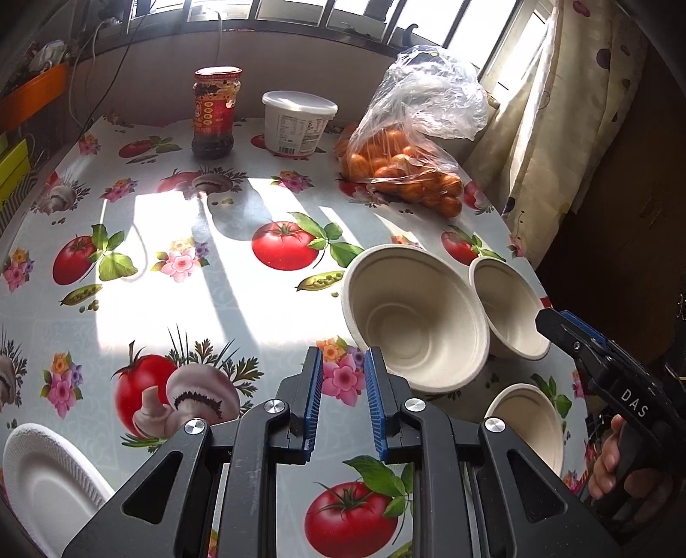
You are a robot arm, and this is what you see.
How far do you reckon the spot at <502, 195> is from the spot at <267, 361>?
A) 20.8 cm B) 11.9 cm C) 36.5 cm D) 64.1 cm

D

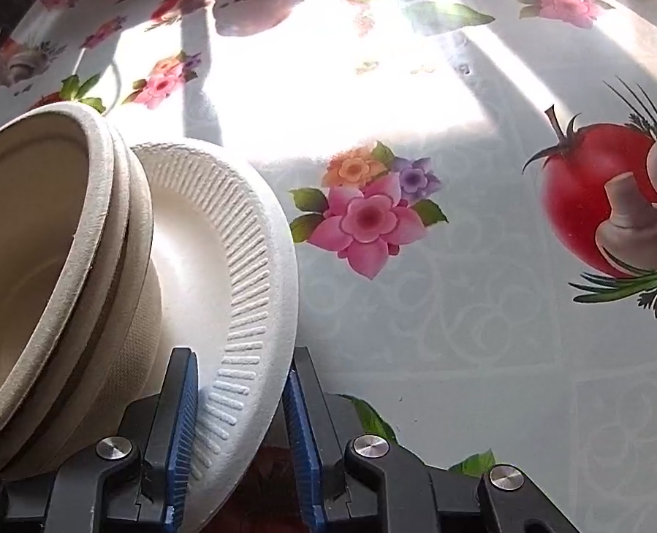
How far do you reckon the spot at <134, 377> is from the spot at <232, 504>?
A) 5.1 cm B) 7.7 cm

A

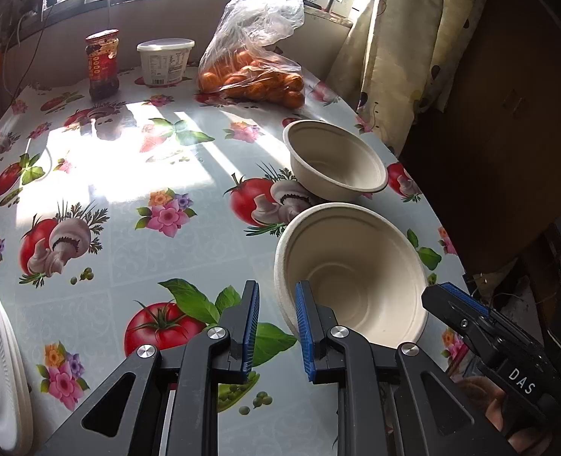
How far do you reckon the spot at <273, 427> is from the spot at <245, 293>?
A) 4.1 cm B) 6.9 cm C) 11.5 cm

C

